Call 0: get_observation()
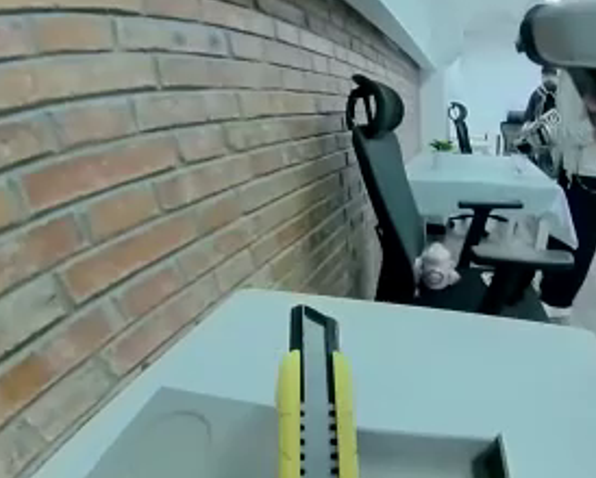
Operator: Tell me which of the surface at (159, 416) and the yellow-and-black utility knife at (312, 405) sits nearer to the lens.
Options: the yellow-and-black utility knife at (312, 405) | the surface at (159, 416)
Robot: the yellow-and-black utility knife at (312, 405)
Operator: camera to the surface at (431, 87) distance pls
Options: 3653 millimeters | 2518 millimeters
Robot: 2518 millimeters
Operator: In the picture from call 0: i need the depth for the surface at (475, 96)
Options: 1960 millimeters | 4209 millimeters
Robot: 4209 millimeters
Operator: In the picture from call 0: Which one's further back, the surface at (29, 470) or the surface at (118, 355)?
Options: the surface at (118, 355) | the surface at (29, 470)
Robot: the surface at (118, 355)
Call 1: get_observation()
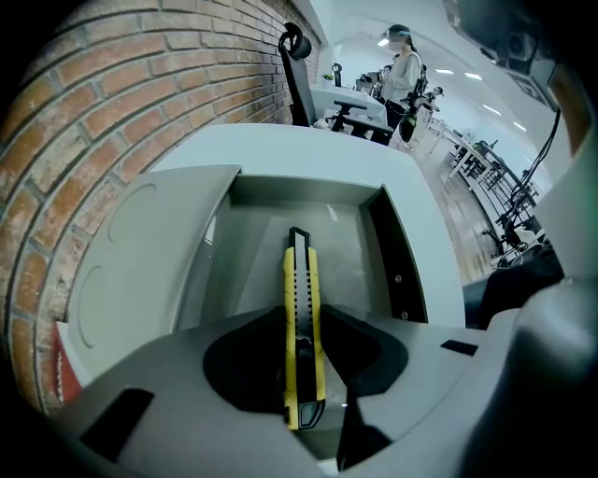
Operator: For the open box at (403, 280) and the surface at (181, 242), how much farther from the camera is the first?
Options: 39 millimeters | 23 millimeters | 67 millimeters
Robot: 23 millimeters
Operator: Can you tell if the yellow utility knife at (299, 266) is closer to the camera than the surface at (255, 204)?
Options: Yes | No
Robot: Yes
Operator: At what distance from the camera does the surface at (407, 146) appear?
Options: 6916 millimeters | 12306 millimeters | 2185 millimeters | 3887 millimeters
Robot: 2185 millimeters
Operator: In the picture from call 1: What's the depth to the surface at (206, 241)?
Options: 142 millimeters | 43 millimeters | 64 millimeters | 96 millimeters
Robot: 96 millimeters
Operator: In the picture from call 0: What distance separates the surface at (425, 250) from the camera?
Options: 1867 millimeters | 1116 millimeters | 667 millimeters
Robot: 1116 millimeters
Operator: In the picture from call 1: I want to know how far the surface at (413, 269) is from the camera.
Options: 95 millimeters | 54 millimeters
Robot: 95 millimeters
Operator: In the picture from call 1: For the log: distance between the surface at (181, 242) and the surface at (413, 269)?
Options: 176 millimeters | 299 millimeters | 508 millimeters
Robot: 176 millimeters
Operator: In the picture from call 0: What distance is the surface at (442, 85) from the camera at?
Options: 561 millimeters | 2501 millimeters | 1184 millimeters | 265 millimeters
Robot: 2501 millimeters
